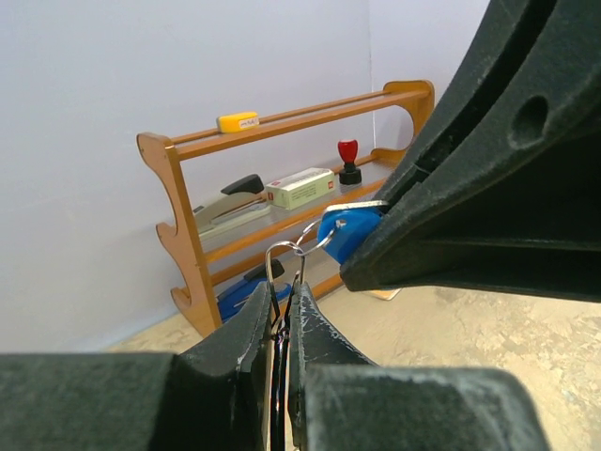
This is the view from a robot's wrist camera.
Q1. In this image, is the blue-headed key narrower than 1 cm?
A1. no

